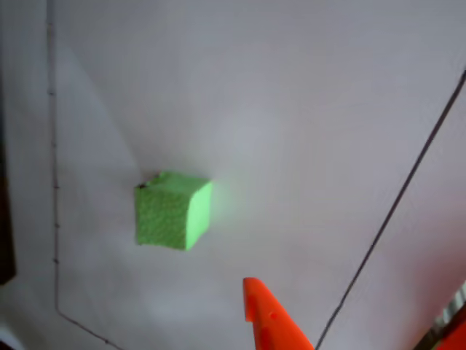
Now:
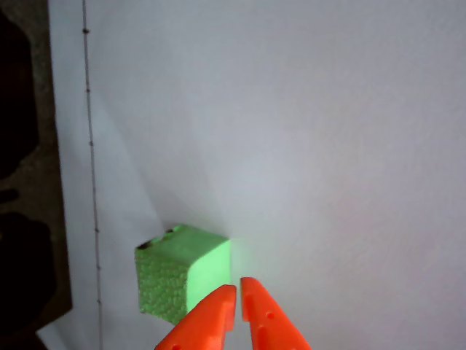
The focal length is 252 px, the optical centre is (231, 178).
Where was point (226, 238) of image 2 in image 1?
[209, 179]
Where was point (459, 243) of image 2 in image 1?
[372, 164]
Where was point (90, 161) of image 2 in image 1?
[50, 112]
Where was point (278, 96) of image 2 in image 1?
[261, 59]
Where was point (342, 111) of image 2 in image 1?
[308, 75]
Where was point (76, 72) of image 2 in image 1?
[35, 15]
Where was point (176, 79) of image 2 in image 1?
[165, 34]
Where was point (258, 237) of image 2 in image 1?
[238, 174]
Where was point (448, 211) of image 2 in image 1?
[367, 144]
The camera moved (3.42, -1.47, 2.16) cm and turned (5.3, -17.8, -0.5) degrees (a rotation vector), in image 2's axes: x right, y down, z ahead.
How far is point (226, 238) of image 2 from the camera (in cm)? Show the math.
Match in image 1: (209, 179)
Lens distortion: small
With the camera's turn undone = (209, 179) rotated by (-5.3, 17.8, 0.5) degrees = (288, 203)
Shift in x = 288 - 226 = 62 px
Pixels from centre = 288 - 231 = 57 px
Depth = (focal length * move right - pixels from centre * move ahead) / shift = (252 * 3.42 - 57 * 2.16) / 62 = (861.84 - 123.12) / 62 = 738.72 / 62 = 11.9 cm
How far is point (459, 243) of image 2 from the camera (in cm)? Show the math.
Match in image 1: (372, 164)
Lens distortion: small
With the camera's turn undone = (372, 164) rotated by (-5.3, 17.8, 0.5) degrees = (501, 189)
Shift in y = 189 - 243 = -54 px
Pixels from centre = 189 - 178 = 11 px
Depth = (focal length * move down - pixels from centre * move ahead) / shift = (252 * (-1.47) - 11 * 2.16) / (-54) = (-370.44 - 23.76) / (-54) = -394.2 / (-54) = 7.3 cm
